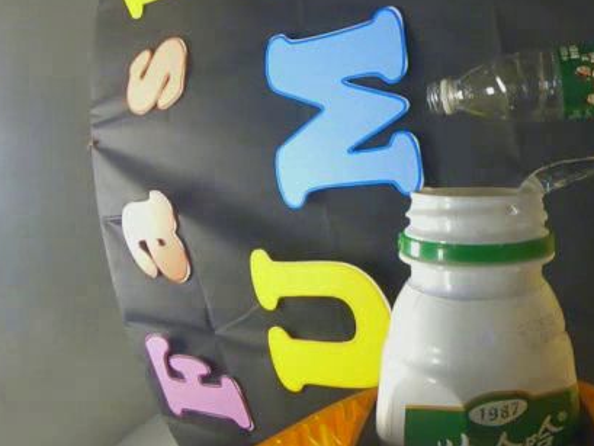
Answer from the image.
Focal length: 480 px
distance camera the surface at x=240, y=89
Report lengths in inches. Looks like 36.3 inches.
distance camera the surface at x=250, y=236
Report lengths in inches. Looks like 37.7 inches.
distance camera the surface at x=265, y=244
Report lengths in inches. Looks like 37.0 inches.
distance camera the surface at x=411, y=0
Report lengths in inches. Looks like 27.6 inches.
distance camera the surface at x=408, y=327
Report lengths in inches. Looks like 4.1 inches.
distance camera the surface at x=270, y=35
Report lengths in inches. Looks like 34.0 inches.
